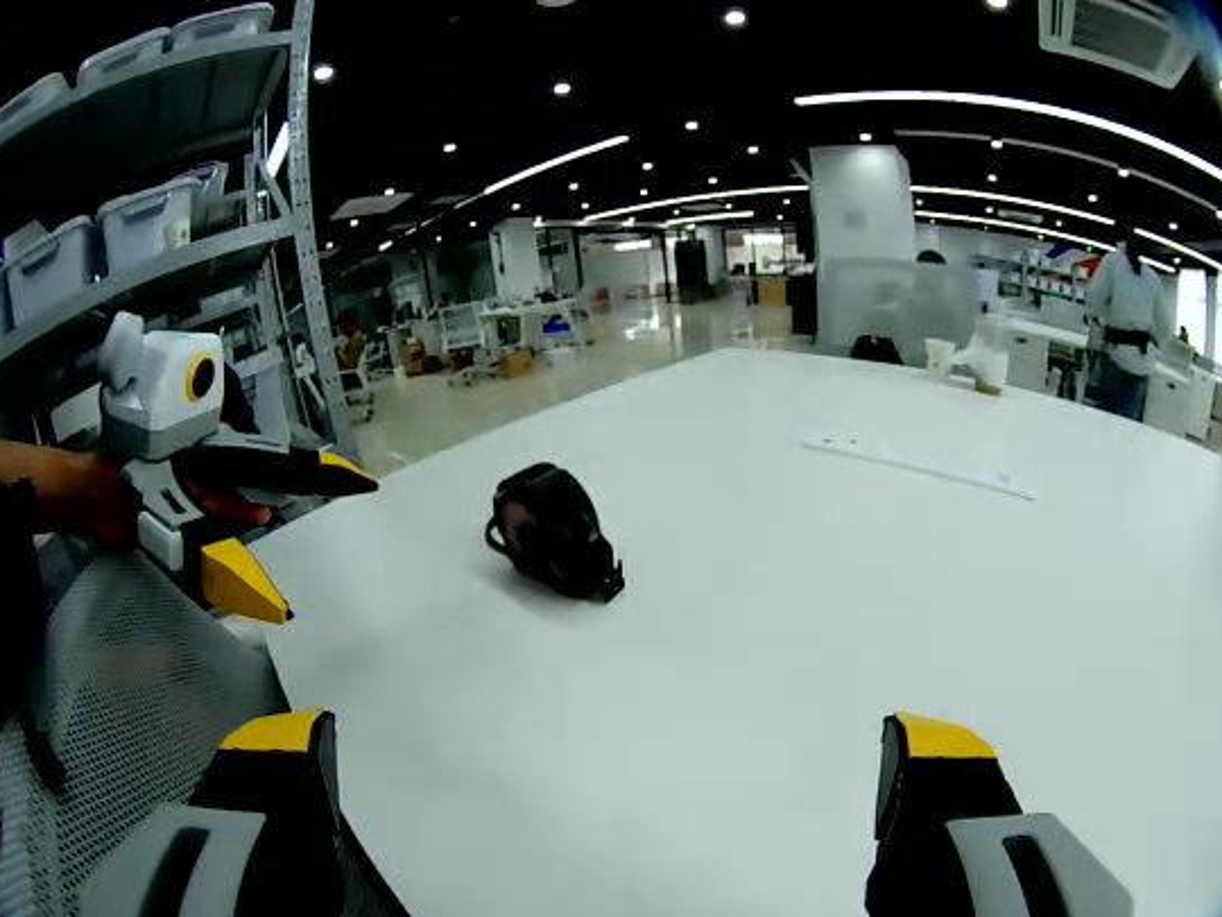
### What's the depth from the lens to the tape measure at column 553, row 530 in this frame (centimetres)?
Maybe 32.7 centimetres.

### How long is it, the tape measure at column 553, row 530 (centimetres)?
Probably 11.6 centimetres.

